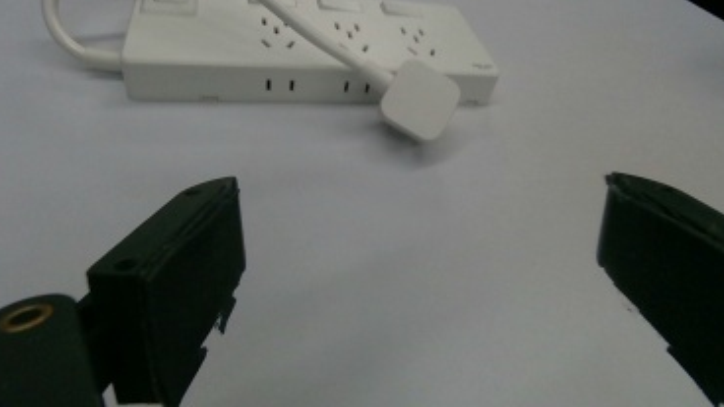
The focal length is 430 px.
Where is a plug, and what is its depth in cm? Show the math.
Position in the image: (420, 97)
Edges: (403, 130), (437, 71)
Span in pixels = √((437 − 403)² + (130 − 71)²) = 68 px
Real span ≈ 3.7 cm
Depth = focal length × real span / span in pixels = 430 × 3.7 / 68 = 23.4 cm
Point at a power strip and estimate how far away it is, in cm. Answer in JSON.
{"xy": [211, 48], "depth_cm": 22.5}
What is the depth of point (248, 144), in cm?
21.9
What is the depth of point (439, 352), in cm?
16.6
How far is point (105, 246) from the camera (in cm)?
16.6
